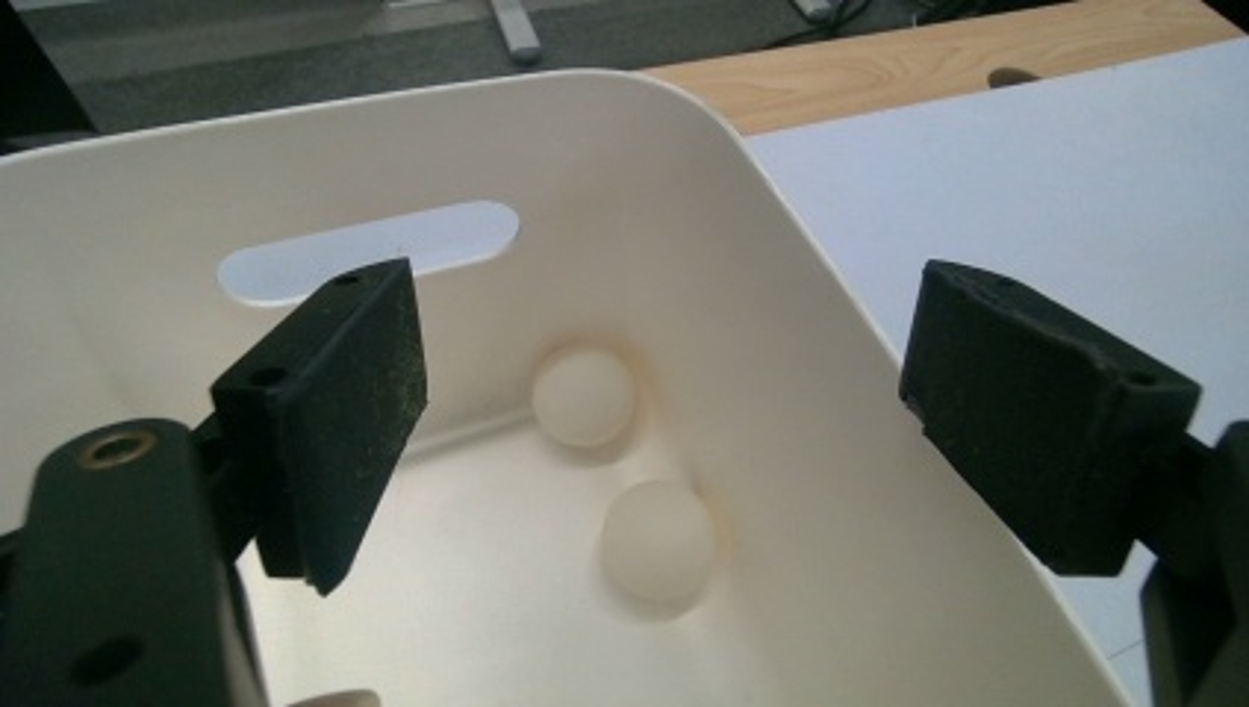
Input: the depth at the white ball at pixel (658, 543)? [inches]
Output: 9.4 in
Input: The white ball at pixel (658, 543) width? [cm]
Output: 4.2 cm
